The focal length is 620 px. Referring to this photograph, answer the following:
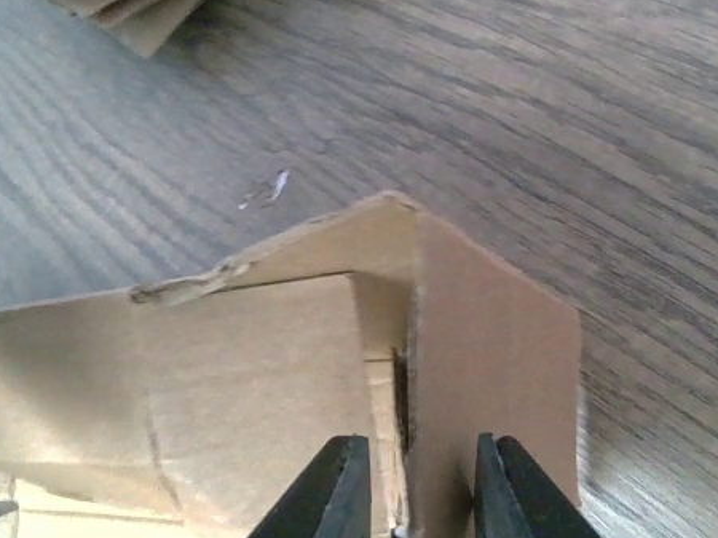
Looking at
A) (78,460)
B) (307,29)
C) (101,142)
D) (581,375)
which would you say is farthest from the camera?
(101,142)

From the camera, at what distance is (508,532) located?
6.9 centimetres

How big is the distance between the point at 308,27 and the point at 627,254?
0.147m

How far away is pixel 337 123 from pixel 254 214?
4.5 centimetres

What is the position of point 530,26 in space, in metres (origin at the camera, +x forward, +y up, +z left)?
(0.184, 0.074, -0.053)

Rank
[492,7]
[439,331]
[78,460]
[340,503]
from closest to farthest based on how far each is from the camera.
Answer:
[340,503]
[439,331]
[78,460]
[492,7]

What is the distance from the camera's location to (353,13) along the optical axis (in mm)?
224

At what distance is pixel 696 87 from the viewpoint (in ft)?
0.506

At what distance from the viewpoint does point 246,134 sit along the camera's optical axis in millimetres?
240

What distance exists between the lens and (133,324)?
0.122m

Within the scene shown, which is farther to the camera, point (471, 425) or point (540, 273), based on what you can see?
point (540, 273)

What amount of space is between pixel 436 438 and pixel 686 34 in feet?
0.443

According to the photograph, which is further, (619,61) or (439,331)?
(619,61)

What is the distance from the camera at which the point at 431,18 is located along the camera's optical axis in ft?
0.671

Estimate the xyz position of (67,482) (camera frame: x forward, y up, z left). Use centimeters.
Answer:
(14.1, -4.6, 6.2)

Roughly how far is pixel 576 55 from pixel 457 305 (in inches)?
4.44

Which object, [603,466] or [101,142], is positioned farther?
[101,142]

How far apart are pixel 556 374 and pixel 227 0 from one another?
21.3 centimetres

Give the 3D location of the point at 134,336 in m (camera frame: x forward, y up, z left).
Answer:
(0.123, -0.013, 0.042)

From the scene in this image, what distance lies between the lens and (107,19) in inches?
9.80

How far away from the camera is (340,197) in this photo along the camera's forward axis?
21.0 cm

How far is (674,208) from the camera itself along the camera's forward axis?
0.152m

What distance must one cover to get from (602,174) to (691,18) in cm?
4.9
